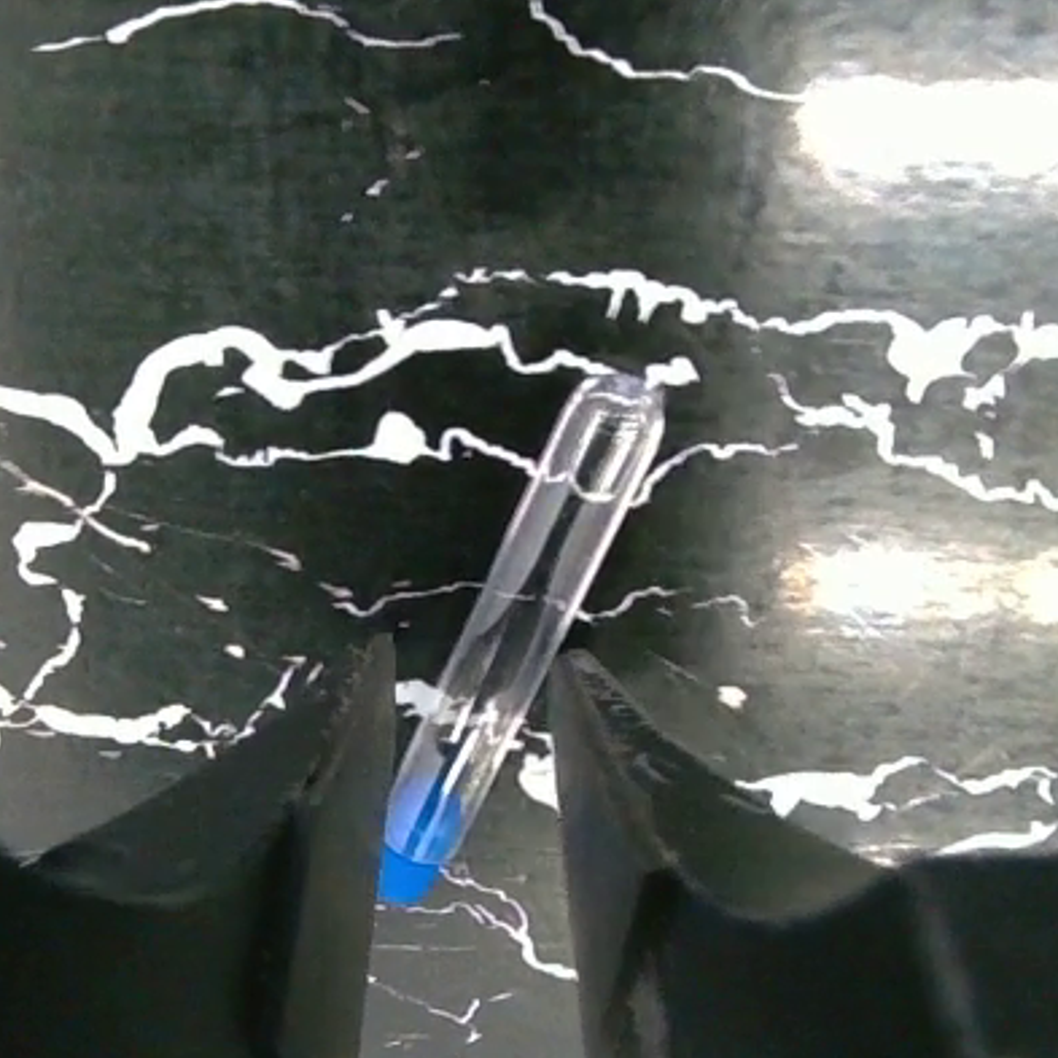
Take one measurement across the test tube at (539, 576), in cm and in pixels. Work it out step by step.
True size ≈ 8.6 cm
Edges: (386, 900), (636, 375)
Size in pixels = √((636 - 386)² + (900 - 375)²) = 581 px
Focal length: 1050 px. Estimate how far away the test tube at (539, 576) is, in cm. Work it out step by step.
Distance from the camera = focal length × true size / size in pixels = 1050 × 8.6 / 581 = 15.5 cm
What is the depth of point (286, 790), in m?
0.091
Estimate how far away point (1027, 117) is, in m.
0.120
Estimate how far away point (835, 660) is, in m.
0.146
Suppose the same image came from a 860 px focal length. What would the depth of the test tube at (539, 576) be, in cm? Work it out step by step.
Distance from the camera = focal length × true size / size in pixels = 860 × 8.6 / 581 = 12.7 cm
